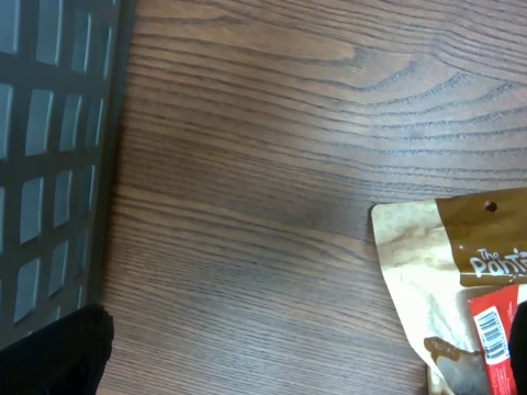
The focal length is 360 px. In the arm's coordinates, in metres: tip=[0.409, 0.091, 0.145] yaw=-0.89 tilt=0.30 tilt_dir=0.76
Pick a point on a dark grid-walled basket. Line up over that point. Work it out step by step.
Dark grid-walled basket: pixel (27, 165)
Where the gripper would land: (307, 213)
Offset right in the picture ≈ -0.111 m
Offset up in the picture ≈ 0.040 m
Picture right, in the arm's axes = (cos(yaw), sin(yaw)) = (cos(-0.89), sin(-0.89)) = (0.629, -0.777)
Picture up, in the arm's axes = (-sin(yaw), cos(yaw)) = (0.777, 0.629)
Move = offset right × picture right + offset up × picture up = -0.111 × (0.629, -0.777) + 0.040 × (0.777, 0.629) = (-0.039, 0.111) m
Goal = tip + move = (0.409, 0.091) + (-0.039, 0.111) = (0.370, 0.202) m
Length of the move = √((-0.039)² + 0.111²) = 0.118 m
Already lined up (within 0.02 m)? 0.118 ≥ 0.02, so no
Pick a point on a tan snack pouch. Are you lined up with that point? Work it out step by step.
Tan snack pouch: pixel (445, 263)
Where the gripper would land: (307, 213)
Offset right in the picture ≈ 0.088 m
Offset up in the picture ≈ -0.026 m
Picture right, in the arm's axes = (cos(yaw), sin(yaw)) = (cos(-0.89), sin(-0.89)) = (0.629, -0.777)
Picture up, in the arm's axes = (-sin(yaw), cos(yaw)) = (0.777, 0.629)
Move = offset right × picture right + offset up × picture up = 0.088 × (0.629, -0.777) + (-0.026) × (0.777, 0.629) = (0.035, -0.085) m
Goal = tip + move = (0.409, 0.091) + (0.035, -0.085) = (0.444, 0.006) m
Length of the move = √(0.035² + (-0.085)²) = 0.092 m
Lined up (within 0.02 m)? 0.092 ≥ 0.02, so no
